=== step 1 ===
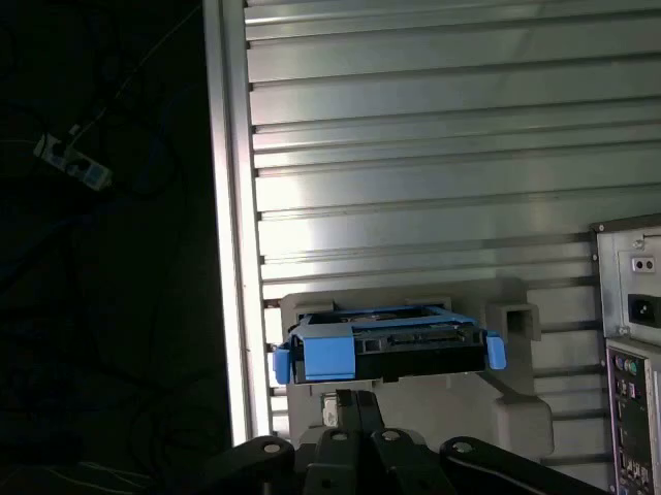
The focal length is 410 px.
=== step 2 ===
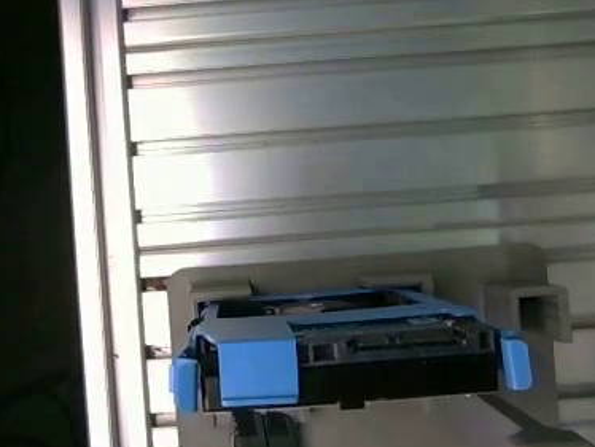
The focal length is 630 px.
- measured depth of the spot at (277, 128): 36.9 cm.
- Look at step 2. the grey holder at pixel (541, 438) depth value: 24.1 cm.
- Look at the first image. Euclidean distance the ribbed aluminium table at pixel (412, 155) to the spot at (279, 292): 17.3 cm.
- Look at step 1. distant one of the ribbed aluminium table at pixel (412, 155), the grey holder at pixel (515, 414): The ribbed aluminium table.
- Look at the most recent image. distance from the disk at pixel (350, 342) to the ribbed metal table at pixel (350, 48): 21.1 cm.
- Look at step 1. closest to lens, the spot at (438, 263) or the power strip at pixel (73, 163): The spot at (438, 263).
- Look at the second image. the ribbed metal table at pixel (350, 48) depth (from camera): 37.3 cm.
